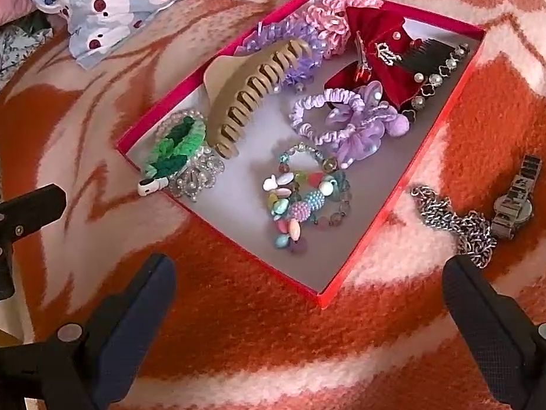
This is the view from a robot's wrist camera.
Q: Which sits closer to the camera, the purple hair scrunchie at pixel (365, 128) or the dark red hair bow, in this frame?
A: the purple hair scrunchie
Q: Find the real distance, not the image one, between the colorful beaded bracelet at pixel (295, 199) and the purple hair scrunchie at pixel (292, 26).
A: roughly 0.17 meters
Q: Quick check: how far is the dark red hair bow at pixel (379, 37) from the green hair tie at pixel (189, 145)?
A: roughly 0.18 meters
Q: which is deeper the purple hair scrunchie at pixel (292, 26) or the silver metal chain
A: the purple hair scrunchie
